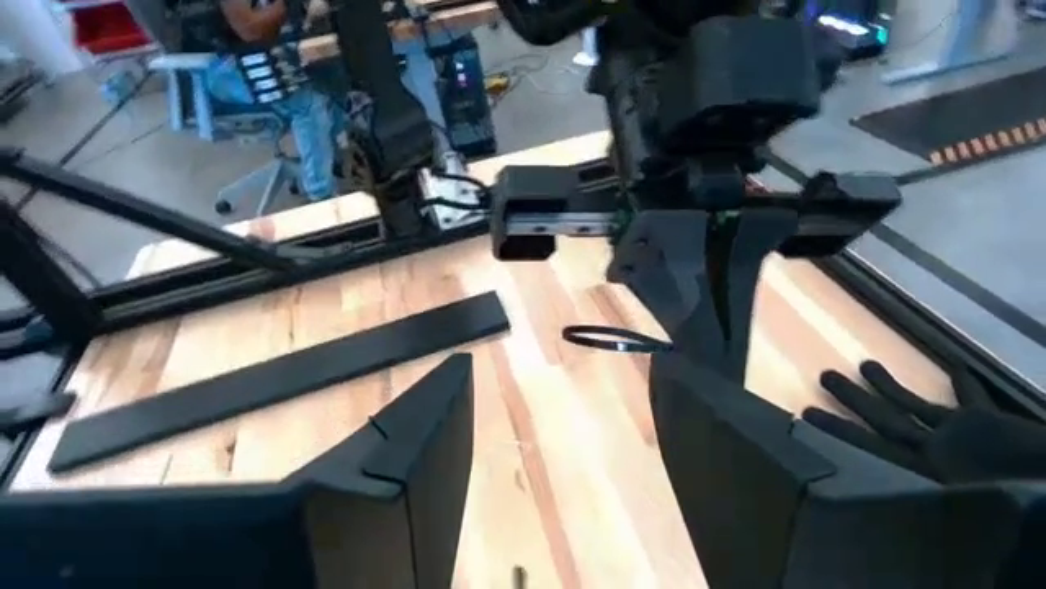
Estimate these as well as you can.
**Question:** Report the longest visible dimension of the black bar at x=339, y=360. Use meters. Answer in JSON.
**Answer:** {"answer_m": 0.398}

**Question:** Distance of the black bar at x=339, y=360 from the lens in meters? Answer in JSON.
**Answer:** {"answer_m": 0.479}

